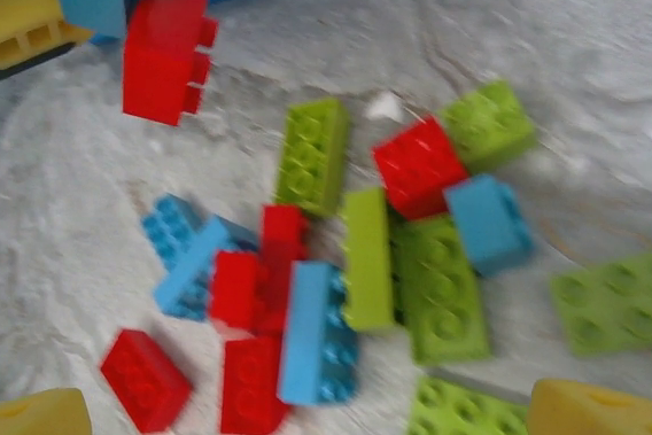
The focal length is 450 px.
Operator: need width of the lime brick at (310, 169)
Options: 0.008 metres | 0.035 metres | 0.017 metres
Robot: 0.035 metres
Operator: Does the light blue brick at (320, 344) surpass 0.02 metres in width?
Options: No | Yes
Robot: Yes
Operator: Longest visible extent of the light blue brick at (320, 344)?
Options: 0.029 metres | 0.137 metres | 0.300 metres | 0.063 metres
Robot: 0.063 metres
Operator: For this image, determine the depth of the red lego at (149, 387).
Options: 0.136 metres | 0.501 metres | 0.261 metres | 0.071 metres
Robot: 0.261 metres
